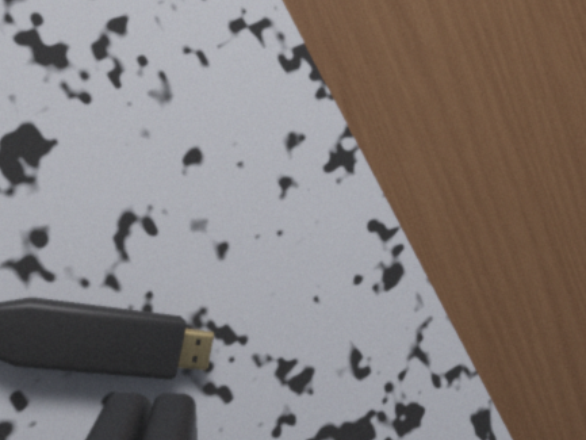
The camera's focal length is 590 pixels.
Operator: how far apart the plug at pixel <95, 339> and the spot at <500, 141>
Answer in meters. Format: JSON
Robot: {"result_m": 0.117}
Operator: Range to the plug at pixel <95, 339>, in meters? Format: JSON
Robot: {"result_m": 0.120}
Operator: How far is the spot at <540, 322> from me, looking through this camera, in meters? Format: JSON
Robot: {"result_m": 0.172}
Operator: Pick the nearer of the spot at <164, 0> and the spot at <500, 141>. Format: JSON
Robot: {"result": "spot at <164, 0>"}
